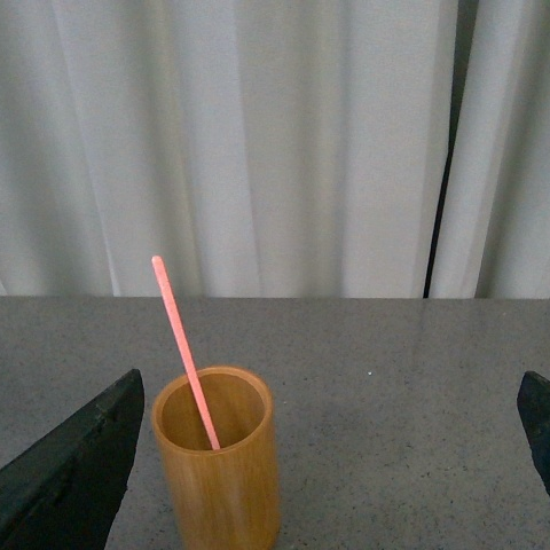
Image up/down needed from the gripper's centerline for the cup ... down
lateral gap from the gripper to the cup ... left 44 millimeters
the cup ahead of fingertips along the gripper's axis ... 95 millimeters
